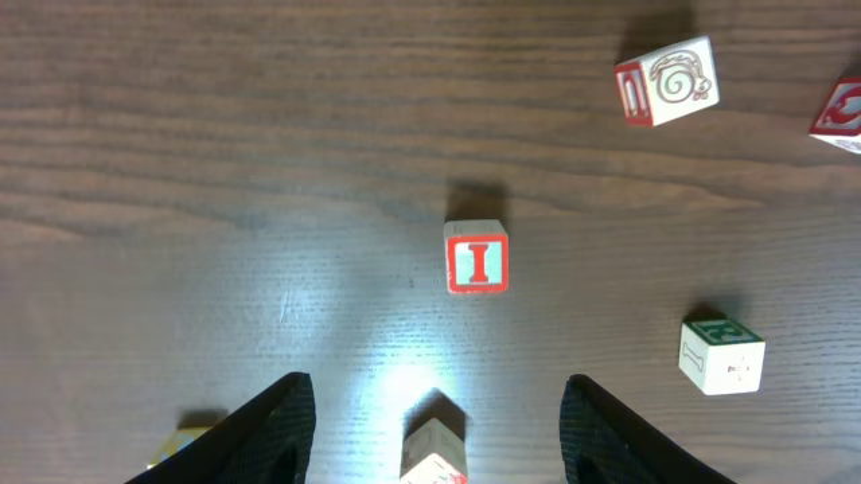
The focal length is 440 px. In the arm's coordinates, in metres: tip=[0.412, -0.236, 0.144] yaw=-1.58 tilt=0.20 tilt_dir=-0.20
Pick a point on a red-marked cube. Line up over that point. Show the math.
Red-marked cube: pixel (476, 237)
Where the gripper would land: (420, 233)
Error right in the image ≈ 0.027 m
Error up in the image ≈ 0.005 m
Image right, in the arm's axes = (cos(yaw), sin(yaw)) = (cos(-1.58), sin(-1.58)) = (-0.009, -1.000)
Image up, in the arm's axes = (-sin(yaw), cos(yaw)) = (1.000, -0.009)
Move = error right · image right + error up · image up = 0.027 · (-0.009, -1.000) + 0.005 · (1.000, -0.009) = (0.005, -0.027) m
Target = tip + move = (0.412, -0.236) + (0.005, -0.027) = (0.417, -0.263) m
Length of the move = √(0.005² + (-0.027)²) = 0.027 m
Already lined up (within 0.02 m)? 0.027 ≥ 0.02, so no
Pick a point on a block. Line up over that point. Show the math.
Block: pixel (665, 79)
Where the gripper would land: (420, 233)
Error right in the image ≈ 0.107 m
Error up in the image ≈ 0.078 m
Image right, in the arm's axes = (cos(yaw), sin(yaw)) = (cos(-1.58), sin(-1.58)) = (-0.009, -1.000)
Image up, in the arm's axes = (-sin(yaw), cos(yaw)) = (1.000, -0.009)
Move = error right · image right + error up · image up = 0.107 · (-0.009, -1.000) + 0.078 · (1.000, -0.009) = (0.077, -0.108) m
Target = tip + move = (0.412, -0.236) + (0.077, -0.108) = (0.489, -0.344) m
Length of the move = √(0.077² + (-0.108)²) = 0.133 m
Already lined up (within 0.02 m)? 0.133 ≥ 0.02, so no
